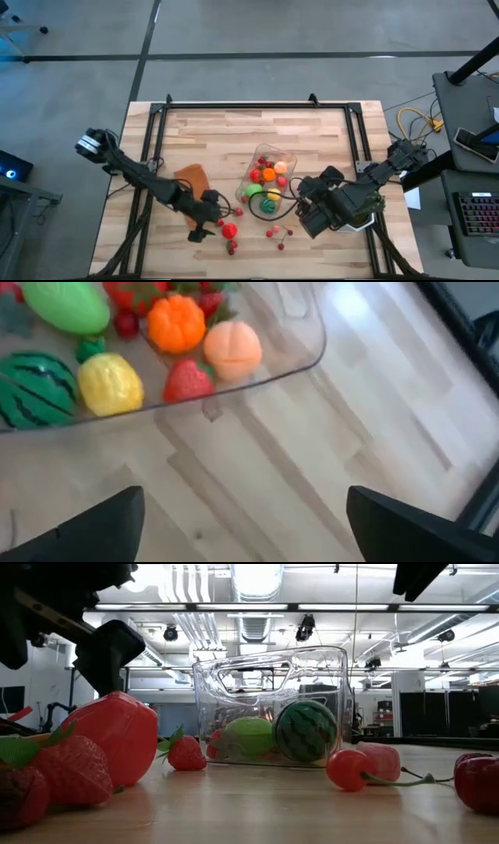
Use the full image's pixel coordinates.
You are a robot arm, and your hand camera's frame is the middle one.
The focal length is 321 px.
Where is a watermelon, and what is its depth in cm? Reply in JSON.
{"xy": [30, 387], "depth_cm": 21.5}
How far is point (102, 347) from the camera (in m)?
0.261
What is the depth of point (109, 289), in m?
0.269
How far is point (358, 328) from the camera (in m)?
0.392
